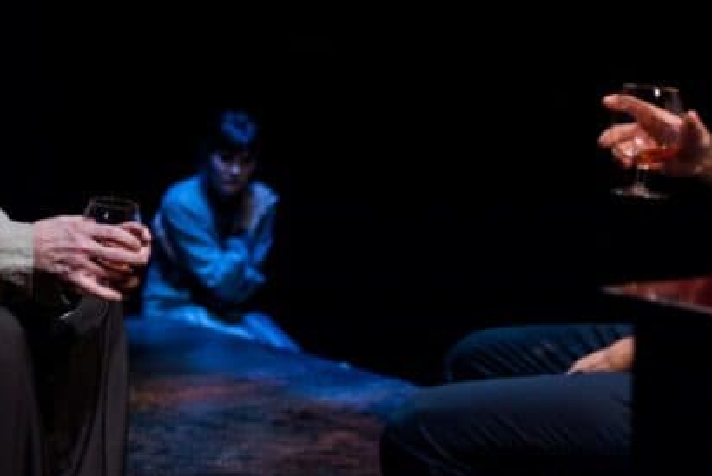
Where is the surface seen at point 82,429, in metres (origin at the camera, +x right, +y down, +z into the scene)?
(-0.42, 0.30, 3.22)

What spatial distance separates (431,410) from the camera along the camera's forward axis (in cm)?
249

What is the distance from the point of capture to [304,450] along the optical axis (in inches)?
183

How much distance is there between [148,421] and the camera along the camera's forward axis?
16.2 ft

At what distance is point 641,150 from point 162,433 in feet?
7.56

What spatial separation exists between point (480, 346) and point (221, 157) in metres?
3.31

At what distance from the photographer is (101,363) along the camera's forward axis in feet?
10.6

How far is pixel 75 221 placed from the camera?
9.86 ft

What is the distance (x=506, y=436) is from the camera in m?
2.44

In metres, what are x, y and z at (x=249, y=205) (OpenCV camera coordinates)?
(-0.32, -0.10, 6.27)

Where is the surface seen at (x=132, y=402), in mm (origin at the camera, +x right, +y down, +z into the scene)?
(-549, 404, 5119)

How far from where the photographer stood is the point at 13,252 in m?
3.03

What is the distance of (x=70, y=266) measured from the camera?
2.98 m

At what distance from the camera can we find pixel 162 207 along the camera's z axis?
6203 millimetres
